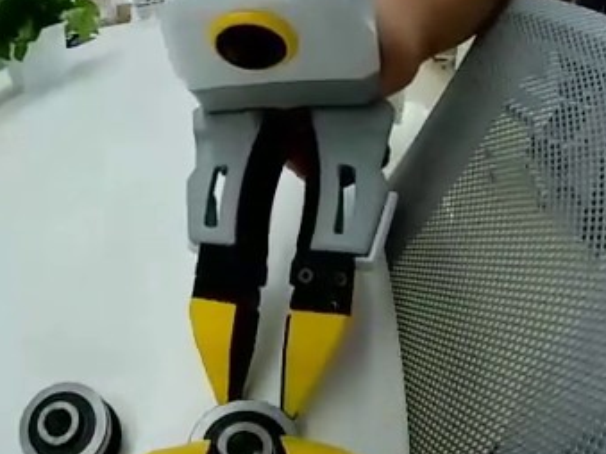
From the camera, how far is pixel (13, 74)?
Roughly 0.585 m from the viewpoint.
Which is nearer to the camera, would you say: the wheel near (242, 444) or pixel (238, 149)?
The wheel near (242, 444) sits closer.
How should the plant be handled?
Gently, without crushing its leaves
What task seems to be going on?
Gripping a small round metal part
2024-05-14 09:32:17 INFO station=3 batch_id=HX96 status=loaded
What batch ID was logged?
The logged batch ID is HX96.
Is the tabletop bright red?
No, it's white.
